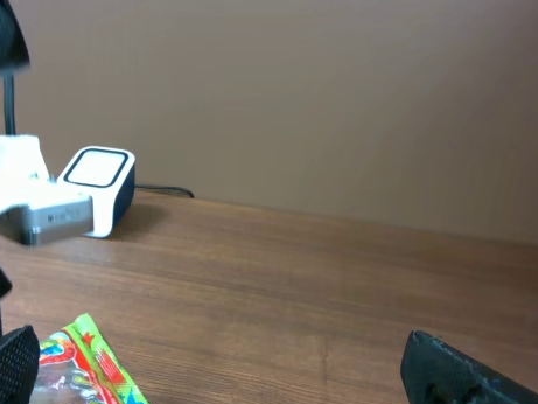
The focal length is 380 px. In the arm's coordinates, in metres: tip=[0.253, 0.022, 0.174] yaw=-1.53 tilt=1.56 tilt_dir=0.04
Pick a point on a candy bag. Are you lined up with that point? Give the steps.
Candy bag: pixel (85, 389)
Going straight down, the gripper lands: below the image
Gap right in the image ≈ -0.081 m
Gap up in the image ≈ 0.115 m
Image right, in the arm's axes = (cos(yaw), sin(yaw)) = (cos(-1.53), sin(-1.53)) = (0.041, -0.999)
Image up, in the arm's axes = (-sin(yaw), cos(yaw)) = (0.999, 0.041)
Move = gap right × image right + gap up × image up = -0.081 × (0.041, -0.999) + 0.115 × (0.999, 0.041) = (0.112, 0.086) m
Target = tip + move = (0.253, 0.022) + (0.112, 0.086) = (0.365, 0.108) m
Distance to move = √(0.112² + 0.086²) = 0.141 m
Lined up (within 0.02 m)? 0.141 ≥ 0.02, so no
